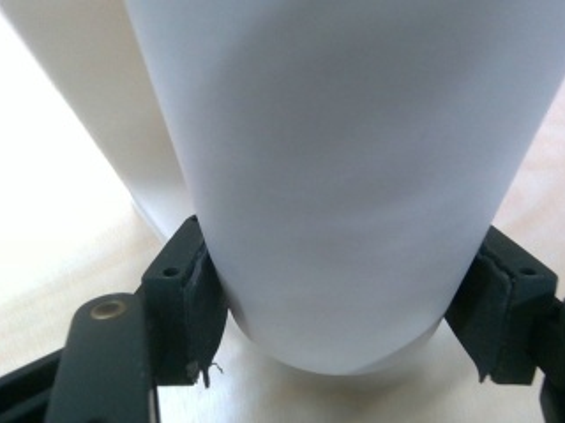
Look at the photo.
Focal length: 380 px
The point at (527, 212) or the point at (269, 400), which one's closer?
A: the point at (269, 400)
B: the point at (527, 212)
A
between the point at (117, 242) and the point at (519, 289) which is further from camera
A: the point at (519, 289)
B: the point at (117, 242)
B
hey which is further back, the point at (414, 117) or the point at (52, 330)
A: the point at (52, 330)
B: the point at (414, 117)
A
